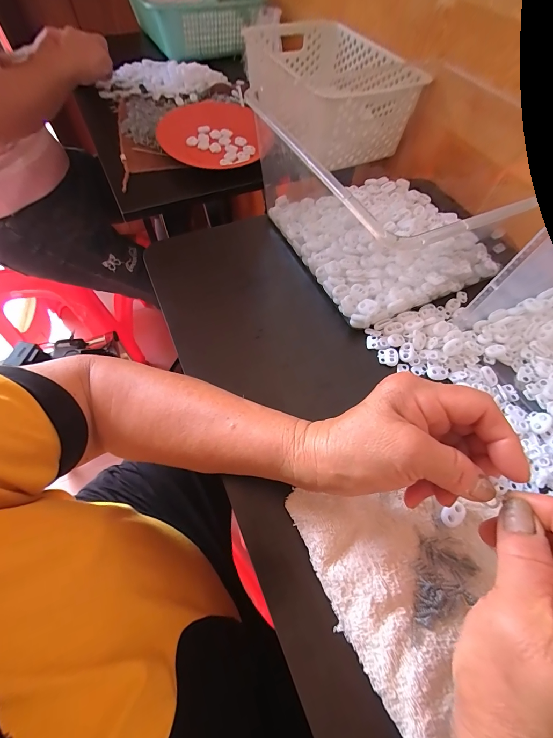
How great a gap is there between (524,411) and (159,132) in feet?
2.215

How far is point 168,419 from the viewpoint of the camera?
9.48 inches

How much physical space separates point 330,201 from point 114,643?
521 millimetres

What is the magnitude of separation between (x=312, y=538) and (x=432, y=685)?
0.107 m

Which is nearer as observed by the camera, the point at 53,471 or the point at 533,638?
the point at 533,638

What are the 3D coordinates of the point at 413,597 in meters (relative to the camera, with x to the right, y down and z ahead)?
(0.100, 0.166, 0.223)

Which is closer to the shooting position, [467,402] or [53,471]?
[467,402]

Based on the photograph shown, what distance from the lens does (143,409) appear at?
247mm

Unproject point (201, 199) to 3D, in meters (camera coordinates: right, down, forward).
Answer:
(-0.122, -0.274, 0.495)

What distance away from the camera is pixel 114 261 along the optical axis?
0.725m

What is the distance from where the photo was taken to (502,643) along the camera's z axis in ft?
0.435

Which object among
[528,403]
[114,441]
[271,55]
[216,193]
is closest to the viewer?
[114,441]

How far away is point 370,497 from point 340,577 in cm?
6.5

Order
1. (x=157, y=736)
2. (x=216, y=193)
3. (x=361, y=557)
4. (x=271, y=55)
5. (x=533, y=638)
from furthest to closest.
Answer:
(x=271, y=55) → (x=216, y=193) → (x=361, y=557) → (x=157, y=736) → (x=533, y=638)

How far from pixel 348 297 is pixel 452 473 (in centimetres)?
23.7

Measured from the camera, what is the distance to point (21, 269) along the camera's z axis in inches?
27.34

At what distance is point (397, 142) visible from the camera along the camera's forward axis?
1.779 ft

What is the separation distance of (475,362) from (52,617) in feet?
1.335

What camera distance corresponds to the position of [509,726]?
0.421 feet

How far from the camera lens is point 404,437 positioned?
17.2 centimetres

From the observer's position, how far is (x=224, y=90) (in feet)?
2.156

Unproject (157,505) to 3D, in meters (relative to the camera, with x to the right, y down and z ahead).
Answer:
(-0.167, 0.190, 0.428)

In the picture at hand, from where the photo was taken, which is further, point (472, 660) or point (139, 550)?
point (139, 550)
